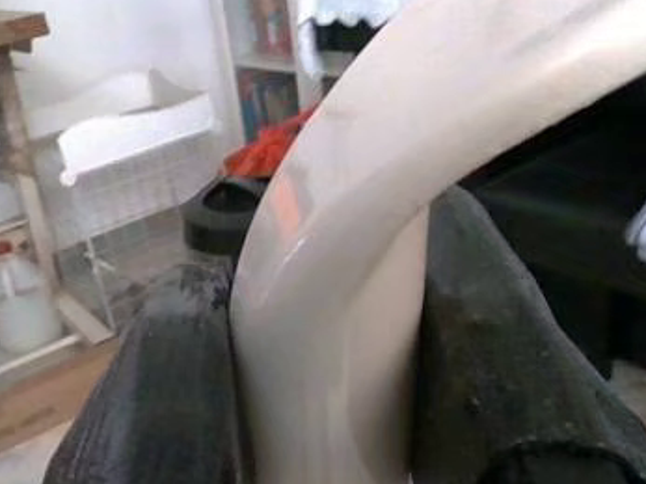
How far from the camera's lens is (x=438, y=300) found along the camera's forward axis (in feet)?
0.247

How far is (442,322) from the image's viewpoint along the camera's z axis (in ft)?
0.238

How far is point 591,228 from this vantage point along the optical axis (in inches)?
35.80

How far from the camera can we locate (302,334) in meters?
0.068

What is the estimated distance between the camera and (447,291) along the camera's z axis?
76mm

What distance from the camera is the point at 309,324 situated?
67 mm

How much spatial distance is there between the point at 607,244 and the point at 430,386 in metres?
0.887

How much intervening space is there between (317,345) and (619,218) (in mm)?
892

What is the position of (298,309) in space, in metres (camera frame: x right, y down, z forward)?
(-0.002, 0.006, 0.066)

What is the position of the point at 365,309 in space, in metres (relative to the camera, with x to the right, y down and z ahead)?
(0.004, 0.006, 0.067)

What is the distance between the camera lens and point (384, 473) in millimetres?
81

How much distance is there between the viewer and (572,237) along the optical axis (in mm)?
930

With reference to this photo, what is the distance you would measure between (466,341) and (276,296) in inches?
0.69

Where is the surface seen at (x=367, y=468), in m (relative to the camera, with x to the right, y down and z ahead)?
(0.005, 0.024, 0.079)

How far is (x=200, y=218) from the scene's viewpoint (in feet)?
3.865
